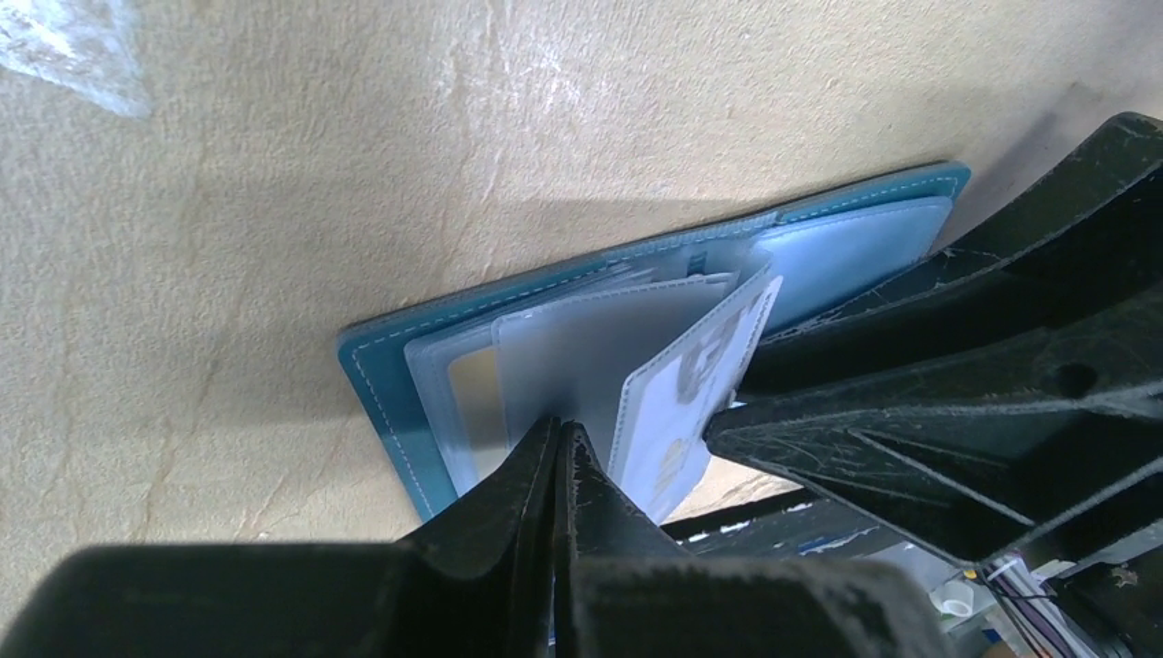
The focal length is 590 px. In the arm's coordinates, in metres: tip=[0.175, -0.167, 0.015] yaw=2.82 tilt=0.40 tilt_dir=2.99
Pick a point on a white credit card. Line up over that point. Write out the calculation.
White credit card: pixel (676, 390)
Where the gripper would land: (542, 395)
Gap right in the picture ≈ 0.024 m
Gap up in the picture ≈ 0.020 m
Picture right, in the arm's axes = (cos(yaw), sin(yaw)) = (cos(2.82), sin(2.82)) = (-0.949, 0.316)
Picture up, in the arm's axes = (-sin(yaw), cos(yaw)) = (-0.316, -0.949)
Move = gap right · picture right + gap up · picture up = 0.024 · (-0.949, 0.316) + 0.020 · (-0.316, -0.949) = (-0.029, -0.011) m
New position = tip + move = (0.175, -0.167) + (-0.029, -0.011) = (0.146, -0.178) m
Length of the move = √((-0.029)² + (-0.011)²) = 0.031 m
Lined up before the move (within 0.02 m)? 0.031 ≥ 0.02, so no
